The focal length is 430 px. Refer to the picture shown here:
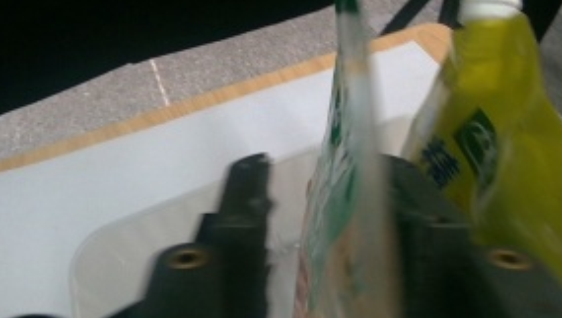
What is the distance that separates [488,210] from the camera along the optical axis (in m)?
0.138

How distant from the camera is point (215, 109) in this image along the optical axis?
0.425m

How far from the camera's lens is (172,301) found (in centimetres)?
6.0

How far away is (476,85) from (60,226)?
0.331 metres

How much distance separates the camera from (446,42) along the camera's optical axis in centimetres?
46.0

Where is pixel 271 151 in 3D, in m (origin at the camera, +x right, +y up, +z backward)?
(-0.009, 0.007, -0.389)

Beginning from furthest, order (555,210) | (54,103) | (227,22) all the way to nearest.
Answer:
1. (54,103)
2. (227,22)
3. (555,210)

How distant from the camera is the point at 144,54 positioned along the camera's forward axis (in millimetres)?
1224

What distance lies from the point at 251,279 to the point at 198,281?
0.059 ft

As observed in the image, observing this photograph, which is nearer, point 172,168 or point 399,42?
point 172,168

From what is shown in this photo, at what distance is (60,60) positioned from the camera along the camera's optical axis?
3.670 ft

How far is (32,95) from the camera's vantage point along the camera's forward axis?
116.7 cm

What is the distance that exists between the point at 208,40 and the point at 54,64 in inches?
16.55

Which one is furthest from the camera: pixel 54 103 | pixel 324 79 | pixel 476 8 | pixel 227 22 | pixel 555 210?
pixel 54 103

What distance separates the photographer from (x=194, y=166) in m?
0.383

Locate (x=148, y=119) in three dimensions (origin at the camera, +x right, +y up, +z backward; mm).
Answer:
(-134, 40, -435)

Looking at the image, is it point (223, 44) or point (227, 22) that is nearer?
point (227, 22)

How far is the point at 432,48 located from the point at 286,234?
276 millimetres

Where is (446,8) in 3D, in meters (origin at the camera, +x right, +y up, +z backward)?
(0.533, 0.482, -1.379)

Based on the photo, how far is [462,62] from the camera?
16.8 cm

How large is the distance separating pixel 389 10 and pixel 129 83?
948 millimetres

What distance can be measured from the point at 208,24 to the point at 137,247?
1.068 meters

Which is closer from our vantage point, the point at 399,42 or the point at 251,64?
the point at 399,42
